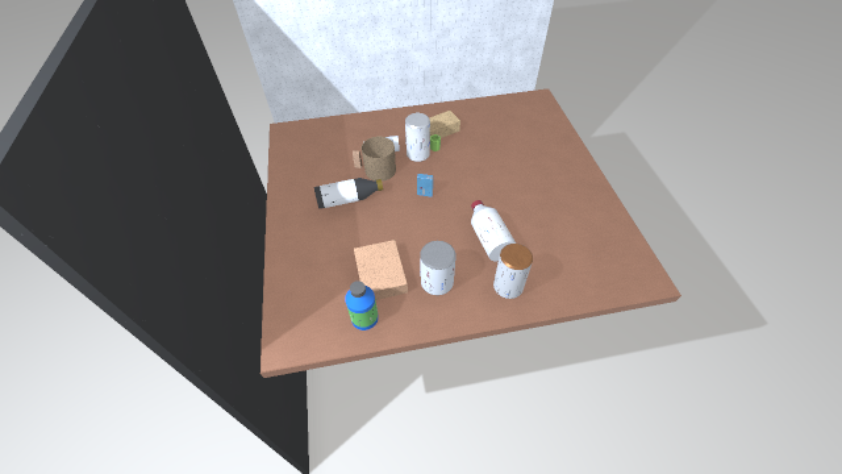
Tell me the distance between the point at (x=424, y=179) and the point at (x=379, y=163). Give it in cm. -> 12.9 cm
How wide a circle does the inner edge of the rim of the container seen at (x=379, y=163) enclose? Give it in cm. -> 8.5 cm
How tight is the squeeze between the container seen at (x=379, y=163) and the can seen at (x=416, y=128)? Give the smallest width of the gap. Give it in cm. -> 4.6 cm
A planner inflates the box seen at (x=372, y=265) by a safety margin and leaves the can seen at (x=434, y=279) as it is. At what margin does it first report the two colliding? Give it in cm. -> 3.4 cm
